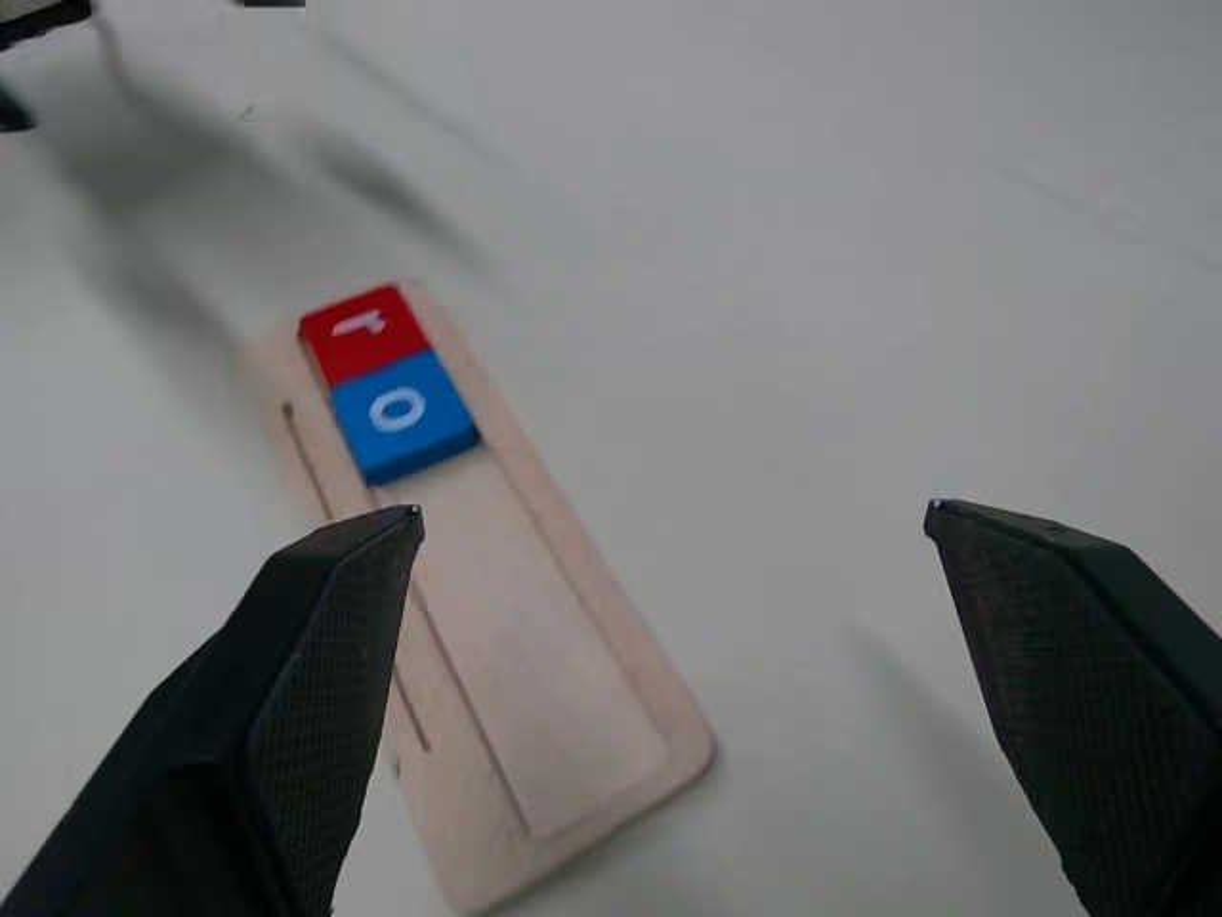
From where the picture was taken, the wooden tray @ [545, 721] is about 158 mm away.
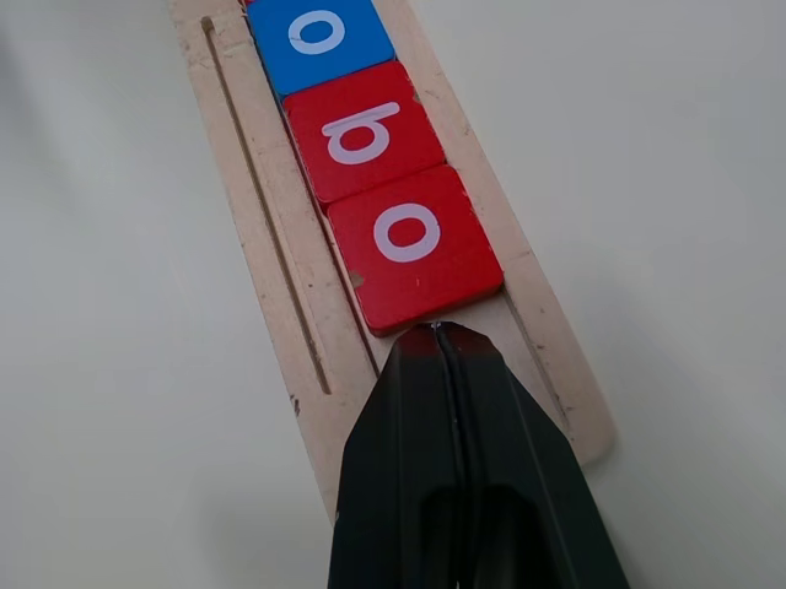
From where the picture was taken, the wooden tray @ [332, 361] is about 101 mm away.
